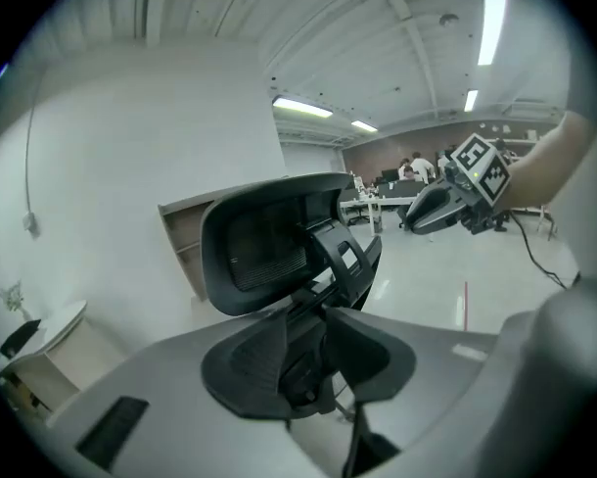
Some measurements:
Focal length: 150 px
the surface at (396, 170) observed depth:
13.8 ft
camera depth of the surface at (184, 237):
2.7 ft
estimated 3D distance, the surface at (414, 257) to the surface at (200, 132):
9.3 ft
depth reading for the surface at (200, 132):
2.7 ft
